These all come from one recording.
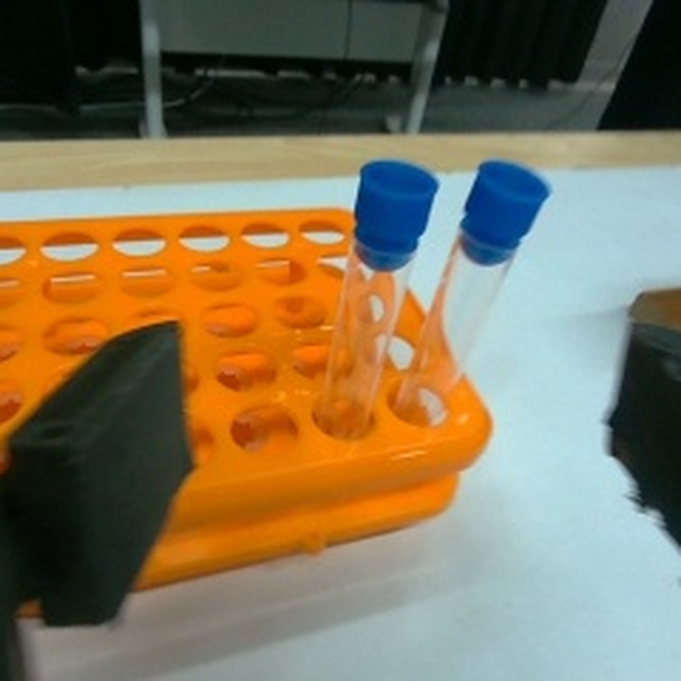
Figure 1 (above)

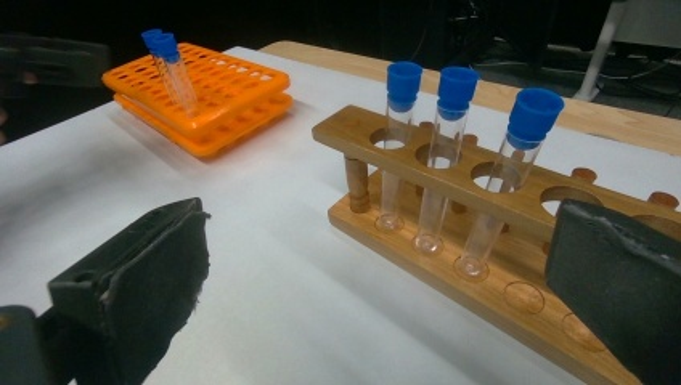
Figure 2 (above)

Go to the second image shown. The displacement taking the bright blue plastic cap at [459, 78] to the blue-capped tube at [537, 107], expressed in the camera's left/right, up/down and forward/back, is 0.021 m right, 0.018 m down and 0.020 m back.
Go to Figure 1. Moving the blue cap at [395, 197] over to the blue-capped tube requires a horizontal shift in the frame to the right.
